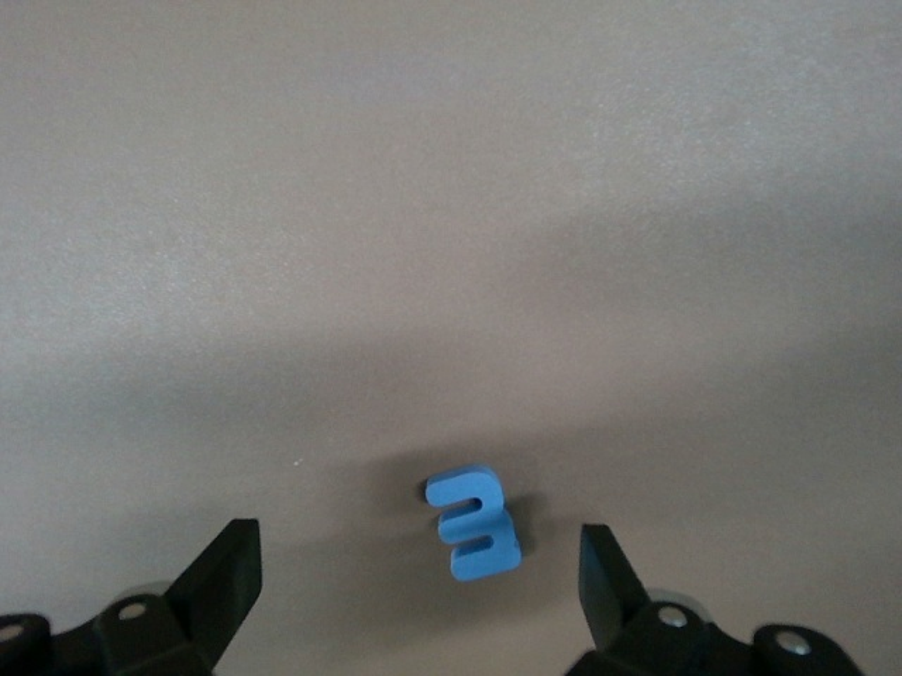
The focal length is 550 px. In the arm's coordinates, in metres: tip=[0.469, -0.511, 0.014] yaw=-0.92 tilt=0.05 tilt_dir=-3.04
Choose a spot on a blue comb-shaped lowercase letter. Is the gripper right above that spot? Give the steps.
Blue comb-shaped lowercase letter: at (478, 524)
Where the gripper would land: (427, 517)
Gap right in the picture ~ 0.017 m
Gap up in the picture ~ 0.001 m
Picture right, in the arm's axes = (cos(yaw), sin(yaw)) = (cos(-0.92), sin(-0.92)) = (0.606, -0.796)
Picture up, in the arm's axes = (-sin(yaw), cos(yaw)) = (0.796, 0.606)
Move = gap right * picture right + gap up * picture up = 0.017 * (0.606, -0.796) + 0.001 * (0.796, 0.606) = (0.011, -0.013) m
Target = tip + move = (0.469, -0.511) + (0.011, -0.013) = (0.480, -0.524) m
Length of the move = sqrt(0.011**2 + (-0.013)**2) = 0.017 m
Lined up (within 0.02 m)? 0.017 < 0.02, so yes
